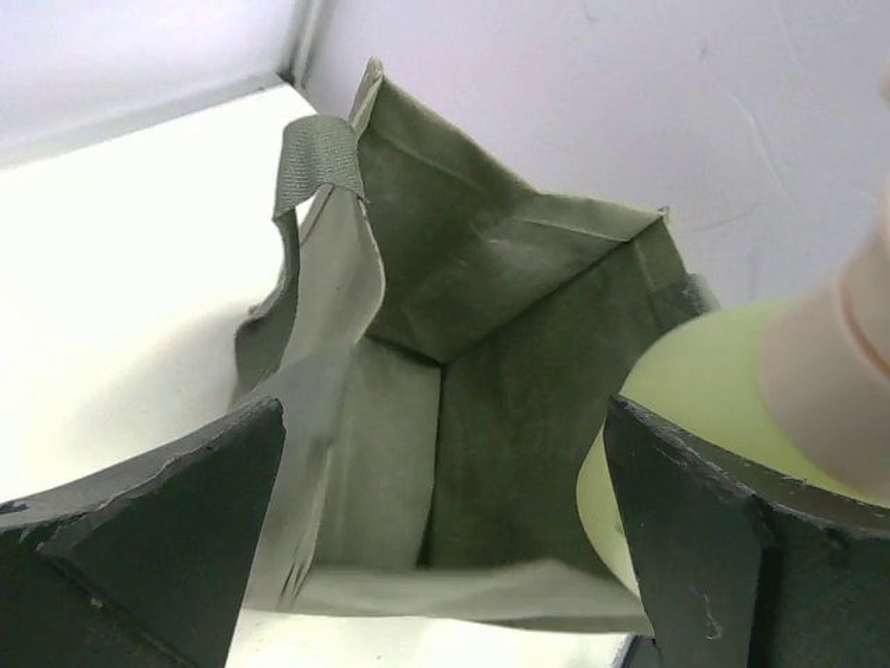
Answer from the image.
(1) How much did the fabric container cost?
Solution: Can't tell from the photo.
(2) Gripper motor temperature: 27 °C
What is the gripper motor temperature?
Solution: 27 °C
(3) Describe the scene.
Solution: An open, dull green fabric container with a strap loop sits on a white surface near a pale wall. Dark gripper fingers reach in from the lower left and lower right. At the right edge is a blurry pale green rounded object with a pinkish beige shape against it.
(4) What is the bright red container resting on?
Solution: The container is dull green, not bright red, and it rests on a white surface.
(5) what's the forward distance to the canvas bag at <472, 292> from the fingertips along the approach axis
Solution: 7.9 inches
